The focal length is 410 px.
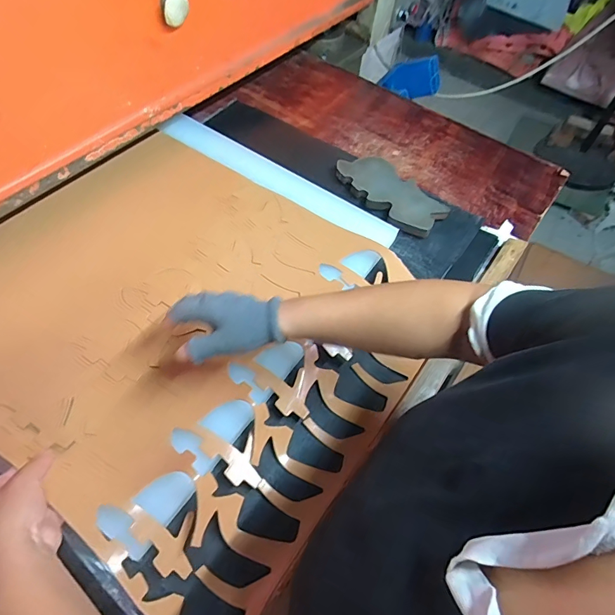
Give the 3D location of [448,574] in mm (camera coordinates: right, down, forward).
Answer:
(70, 134, 204)

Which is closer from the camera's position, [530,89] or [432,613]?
[432,613]

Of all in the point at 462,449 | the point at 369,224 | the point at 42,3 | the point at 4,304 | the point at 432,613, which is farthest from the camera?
the point at 369,224

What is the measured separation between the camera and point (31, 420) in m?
0.460

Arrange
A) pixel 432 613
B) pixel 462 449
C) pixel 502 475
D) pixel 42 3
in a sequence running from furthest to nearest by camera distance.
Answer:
pixel 42 3 > pixel 462 449 > pixel 502 475 > pixel 432 613

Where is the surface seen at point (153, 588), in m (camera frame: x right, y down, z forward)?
(-0.159, 0.290, 0.406)

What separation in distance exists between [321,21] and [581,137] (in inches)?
73.29

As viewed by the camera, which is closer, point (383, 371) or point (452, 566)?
point (452, 566)

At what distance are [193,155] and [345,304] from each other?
49.9 centimetres

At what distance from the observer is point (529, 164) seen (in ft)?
2.857

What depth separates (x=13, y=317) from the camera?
0.561 metres

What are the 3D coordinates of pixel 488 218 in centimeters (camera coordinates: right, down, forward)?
(33.4, -16.4, 79.1)

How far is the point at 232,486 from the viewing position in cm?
46.7

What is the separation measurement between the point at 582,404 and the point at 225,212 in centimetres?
57.3

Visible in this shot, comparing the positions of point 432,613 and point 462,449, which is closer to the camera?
point 432,613

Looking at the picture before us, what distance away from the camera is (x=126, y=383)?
0.505 m

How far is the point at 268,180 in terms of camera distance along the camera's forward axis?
75.4 cm

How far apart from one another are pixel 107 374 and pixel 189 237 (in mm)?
245

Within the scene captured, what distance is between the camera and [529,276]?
192.5 cm

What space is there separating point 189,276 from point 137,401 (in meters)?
0.195

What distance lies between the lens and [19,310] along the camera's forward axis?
570 mm

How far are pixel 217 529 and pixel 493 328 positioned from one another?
358 millimetres

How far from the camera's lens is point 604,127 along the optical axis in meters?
2.211
